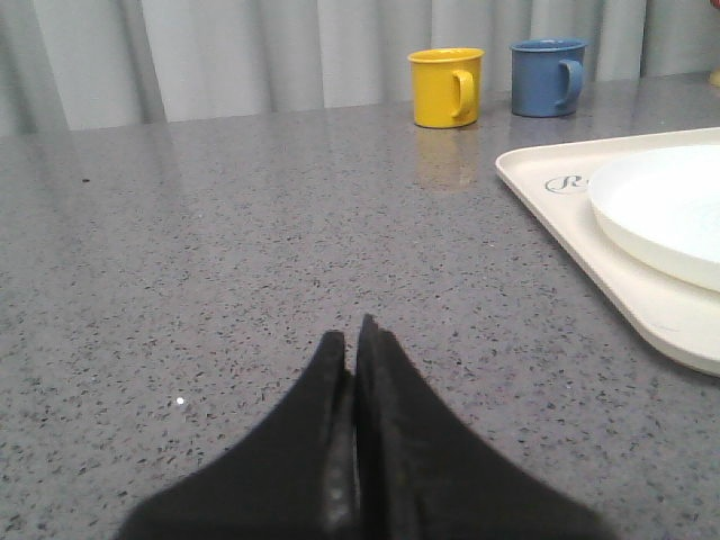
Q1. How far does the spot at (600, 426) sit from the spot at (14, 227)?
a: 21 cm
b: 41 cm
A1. b

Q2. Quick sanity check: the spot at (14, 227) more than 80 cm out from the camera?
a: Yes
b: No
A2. b

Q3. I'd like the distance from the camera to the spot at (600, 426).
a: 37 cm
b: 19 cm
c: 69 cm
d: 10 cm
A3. b

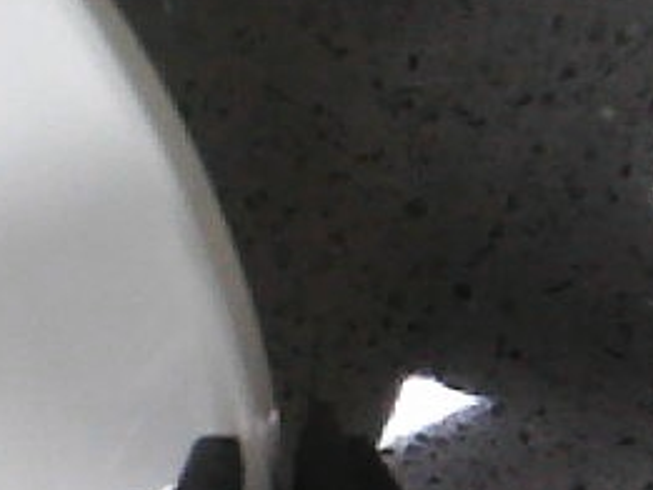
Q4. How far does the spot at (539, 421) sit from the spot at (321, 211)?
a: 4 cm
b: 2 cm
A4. a

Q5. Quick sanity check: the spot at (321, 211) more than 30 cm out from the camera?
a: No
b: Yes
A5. a

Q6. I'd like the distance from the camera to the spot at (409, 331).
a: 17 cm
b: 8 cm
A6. a

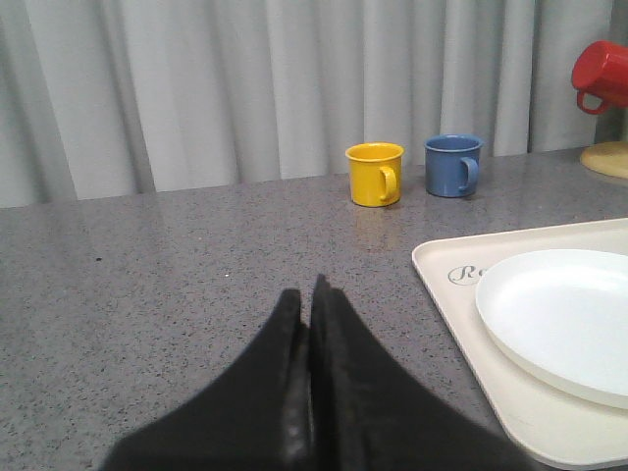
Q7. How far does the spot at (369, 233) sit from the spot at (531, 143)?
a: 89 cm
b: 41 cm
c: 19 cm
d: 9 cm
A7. b

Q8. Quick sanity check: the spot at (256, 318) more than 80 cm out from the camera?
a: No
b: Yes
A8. a

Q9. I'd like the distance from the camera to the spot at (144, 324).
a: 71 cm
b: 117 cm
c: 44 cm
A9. c

